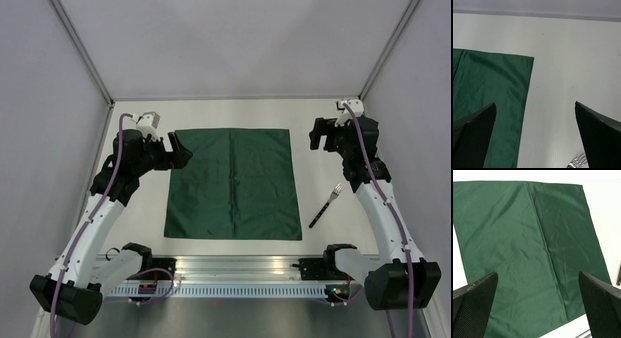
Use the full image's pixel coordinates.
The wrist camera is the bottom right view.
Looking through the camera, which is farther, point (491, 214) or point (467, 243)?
point (491, 214)

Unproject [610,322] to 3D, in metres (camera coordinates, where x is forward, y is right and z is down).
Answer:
(0.080, 0.044, 0.041)

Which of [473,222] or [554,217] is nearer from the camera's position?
[473,222]

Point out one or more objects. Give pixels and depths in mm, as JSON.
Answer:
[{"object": "napkin", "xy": [526, 250], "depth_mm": 416}]

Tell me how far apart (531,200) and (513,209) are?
74 mm

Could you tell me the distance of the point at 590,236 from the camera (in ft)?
1.728

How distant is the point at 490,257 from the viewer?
37.4cm

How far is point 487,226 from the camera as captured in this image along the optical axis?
385 mm

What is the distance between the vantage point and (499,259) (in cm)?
38.2

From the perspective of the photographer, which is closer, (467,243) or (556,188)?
(467,243)

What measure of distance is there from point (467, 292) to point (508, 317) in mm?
314

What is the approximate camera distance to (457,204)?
0.365 meters

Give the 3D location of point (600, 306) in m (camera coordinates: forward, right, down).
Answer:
(0.093, 0.044, 0.036)

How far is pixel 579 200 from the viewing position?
1.764 feet

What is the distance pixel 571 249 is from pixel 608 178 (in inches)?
16.92

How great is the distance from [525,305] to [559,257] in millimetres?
183

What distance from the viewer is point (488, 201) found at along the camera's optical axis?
397 millimetres

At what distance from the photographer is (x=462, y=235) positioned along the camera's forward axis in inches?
14.06
